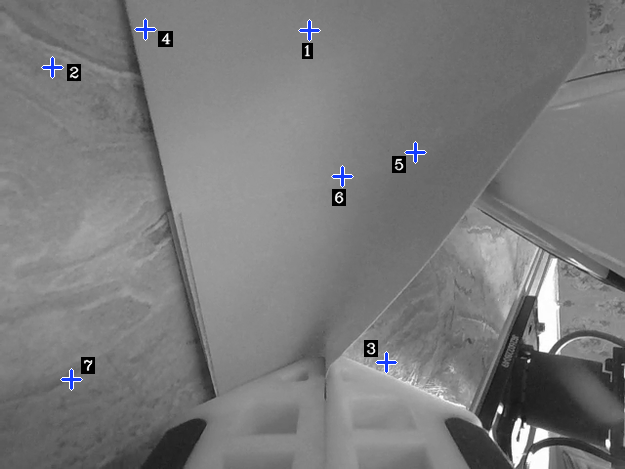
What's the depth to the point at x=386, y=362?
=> 16.0 centimetres
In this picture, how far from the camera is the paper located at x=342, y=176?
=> 11.0 centimetres
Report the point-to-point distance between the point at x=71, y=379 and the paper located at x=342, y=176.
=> 7.9 centimetres
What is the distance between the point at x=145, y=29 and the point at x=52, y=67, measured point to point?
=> 2.0 centimetres
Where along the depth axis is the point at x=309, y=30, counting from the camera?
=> 10.1 centimetres
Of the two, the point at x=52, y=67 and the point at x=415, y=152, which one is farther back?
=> the point at x=415, y=152
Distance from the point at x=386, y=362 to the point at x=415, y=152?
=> 8.9 centimetres
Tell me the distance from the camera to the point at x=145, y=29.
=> 7.6 centimetres
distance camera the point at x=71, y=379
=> 6.8 centimetres
